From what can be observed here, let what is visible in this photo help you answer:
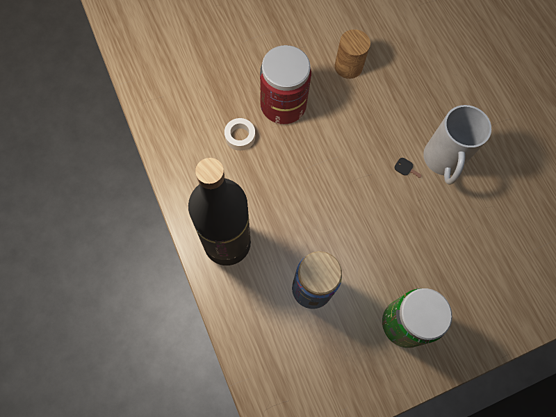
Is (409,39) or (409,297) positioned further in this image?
(409,39)

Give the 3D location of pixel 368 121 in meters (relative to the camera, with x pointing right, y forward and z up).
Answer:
(0.159, 0.936, 0.151)

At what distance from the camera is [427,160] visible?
0.903 meters

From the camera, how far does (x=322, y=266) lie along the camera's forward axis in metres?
0.720

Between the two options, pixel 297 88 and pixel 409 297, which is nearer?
pixel 409 297

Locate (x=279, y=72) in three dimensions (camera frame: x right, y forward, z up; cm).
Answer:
(0.2, 82.0, 20.8)

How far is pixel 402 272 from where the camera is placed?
852mm

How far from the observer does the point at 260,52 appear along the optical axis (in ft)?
3.198

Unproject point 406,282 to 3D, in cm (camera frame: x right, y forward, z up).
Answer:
(20.3, 84.7, -11.7)

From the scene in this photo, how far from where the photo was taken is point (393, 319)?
2.467ft

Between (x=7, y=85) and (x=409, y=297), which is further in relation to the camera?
(x=7, y=85)

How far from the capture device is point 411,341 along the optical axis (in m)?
0.736

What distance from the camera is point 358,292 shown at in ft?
2.757

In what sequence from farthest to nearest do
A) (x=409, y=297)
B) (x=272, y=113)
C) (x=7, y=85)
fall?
(x=7, y=85) → (x=272, y=113) → (x=409, y=297)

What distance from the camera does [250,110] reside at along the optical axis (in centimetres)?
93.7

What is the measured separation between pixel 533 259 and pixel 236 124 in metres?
0.535

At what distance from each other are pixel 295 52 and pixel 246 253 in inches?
12.72

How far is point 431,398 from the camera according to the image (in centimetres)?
79.3

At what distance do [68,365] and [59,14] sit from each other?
111.6cm

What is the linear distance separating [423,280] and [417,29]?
47.4cm

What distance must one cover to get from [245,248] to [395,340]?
0.260 metres

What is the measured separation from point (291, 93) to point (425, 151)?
255 mm

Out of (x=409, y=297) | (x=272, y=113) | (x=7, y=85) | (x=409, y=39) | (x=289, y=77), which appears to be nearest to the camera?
(x=409, y=297)
